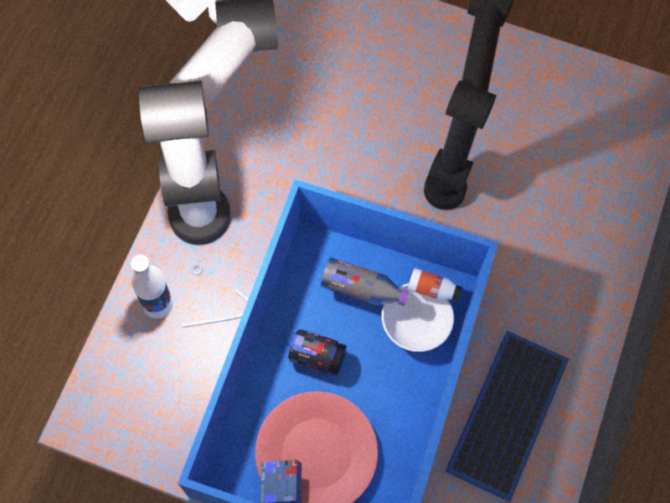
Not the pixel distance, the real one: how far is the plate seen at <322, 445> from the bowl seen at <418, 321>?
The distance is about 0.31 m.
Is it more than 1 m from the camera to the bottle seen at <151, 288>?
Yes
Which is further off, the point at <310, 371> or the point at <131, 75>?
The point at <131, 75> sits farther back.
